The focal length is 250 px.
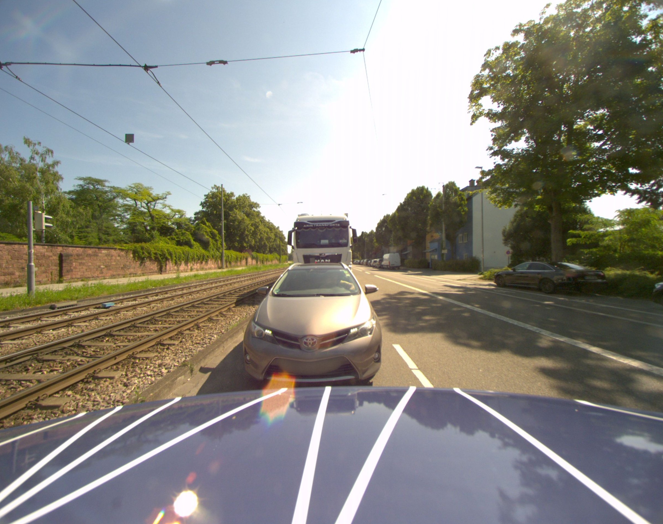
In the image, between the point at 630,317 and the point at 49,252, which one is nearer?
the point at 630,317

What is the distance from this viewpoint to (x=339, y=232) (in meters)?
10.4

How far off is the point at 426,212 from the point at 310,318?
39.9 meters

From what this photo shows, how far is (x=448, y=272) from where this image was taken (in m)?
29.4

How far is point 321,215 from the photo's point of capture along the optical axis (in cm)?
1121

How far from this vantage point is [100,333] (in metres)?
5.80

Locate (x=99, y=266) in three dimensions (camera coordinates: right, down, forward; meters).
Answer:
(-14.60, 0.26, 15.55)

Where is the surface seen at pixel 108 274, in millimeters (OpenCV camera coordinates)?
(-14577, 796, 16166)

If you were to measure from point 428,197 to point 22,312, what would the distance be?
42.4 metres

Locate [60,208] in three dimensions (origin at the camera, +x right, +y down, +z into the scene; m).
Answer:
(-27.57, -5.40, 25.09)

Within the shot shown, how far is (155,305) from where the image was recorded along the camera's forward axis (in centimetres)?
893

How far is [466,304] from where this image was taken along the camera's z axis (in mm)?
8634

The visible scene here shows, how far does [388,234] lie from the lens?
61020mm

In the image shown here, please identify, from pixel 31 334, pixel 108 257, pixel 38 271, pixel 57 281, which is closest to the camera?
pixel 31 334

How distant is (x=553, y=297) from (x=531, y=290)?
232cm

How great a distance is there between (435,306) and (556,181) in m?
11.0

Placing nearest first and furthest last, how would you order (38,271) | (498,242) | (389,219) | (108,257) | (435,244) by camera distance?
(38,271) < (108,257) < (498,242) < (435,244) < (389,219)

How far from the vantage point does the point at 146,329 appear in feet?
20.5

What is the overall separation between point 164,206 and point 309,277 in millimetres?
43259

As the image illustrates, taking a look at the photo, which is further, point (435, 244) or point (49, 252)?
point (435, 244)

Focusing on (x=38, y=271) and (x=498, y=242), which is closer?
(x=38, y=271)

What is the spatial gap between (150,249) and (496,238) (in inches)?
1439

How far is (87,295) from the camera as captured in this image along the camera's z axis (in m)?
9.33
